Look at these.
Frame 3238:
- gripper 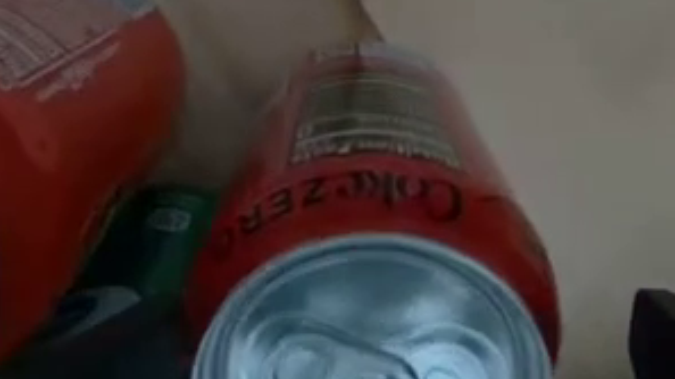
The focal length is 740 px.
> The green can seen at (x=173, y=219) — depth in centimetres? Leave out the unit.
20.0
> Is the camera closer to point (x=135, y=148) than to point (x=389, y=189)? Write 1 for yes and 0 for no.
0
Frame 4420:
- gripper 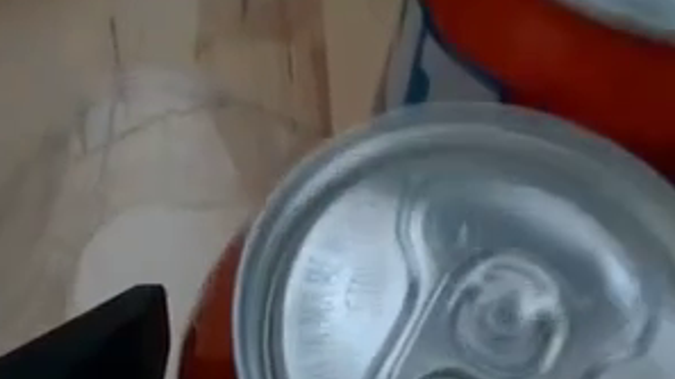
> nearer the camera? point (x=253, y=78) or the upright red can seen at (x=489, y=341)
upright red can seen at (x=489, y=341)
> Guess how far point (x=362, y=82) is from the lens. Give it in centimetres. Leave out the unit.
26.8
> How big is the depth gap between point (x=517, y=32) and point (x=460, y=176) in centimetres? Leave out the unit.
2.9
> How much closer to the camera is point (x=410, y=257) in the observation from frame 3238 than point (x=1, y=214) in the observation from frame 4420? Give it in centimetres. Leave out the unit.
12.0
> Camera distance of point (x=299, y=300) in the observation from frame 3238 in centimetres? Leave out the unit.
10.2
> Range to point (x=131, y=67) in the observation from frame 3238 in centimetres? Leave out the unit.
16.3
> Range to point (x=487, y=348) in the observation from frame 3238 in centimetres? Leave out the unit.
10.3
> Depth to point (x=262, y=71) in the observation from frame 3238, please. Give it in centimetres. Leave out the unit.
21.5
